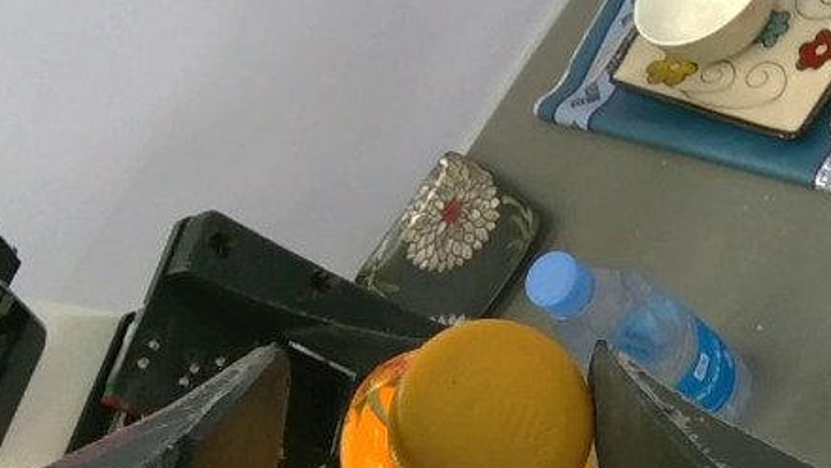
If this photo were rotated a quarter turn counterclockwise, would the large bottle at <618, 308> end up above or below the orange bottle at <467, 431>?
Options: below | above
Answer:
above
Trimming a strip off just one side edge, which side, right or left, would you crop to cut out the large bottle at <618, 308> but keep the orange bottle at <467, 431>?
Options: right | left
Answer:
right
